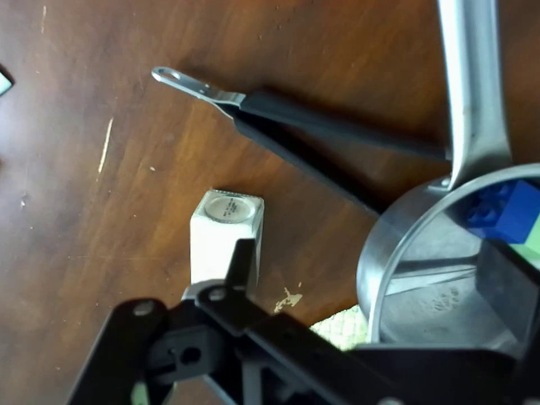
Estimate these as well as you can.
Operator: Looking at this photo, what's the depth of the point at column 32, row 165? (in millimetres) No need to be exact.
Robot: It's about 308 millimeters away.
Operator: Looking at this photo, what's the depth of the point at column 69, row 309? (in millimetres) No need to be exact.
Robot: It's about 389 millimeters away.
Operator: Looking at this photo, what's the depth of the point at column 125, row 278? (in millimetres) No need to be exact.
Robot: It's about 356 millimeters away.
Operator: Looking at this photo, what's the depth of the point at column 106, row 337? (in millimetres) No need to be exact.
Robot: It's about 98 millimeters away.
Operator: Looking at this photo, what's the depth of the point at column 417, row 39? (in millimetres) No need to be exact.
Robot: It's about 220 millimeters away.
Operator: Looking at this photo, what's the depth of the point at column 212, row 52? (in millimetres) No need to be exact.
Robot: It's about 243 millimeters away.
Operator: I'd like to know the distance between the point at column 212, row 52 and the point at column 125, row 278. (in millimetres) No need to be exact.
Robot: Straight line: 209 millimeters.
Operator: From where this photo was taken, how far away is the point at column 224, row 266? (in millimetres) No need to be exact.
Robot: It's 275 millimeters away.
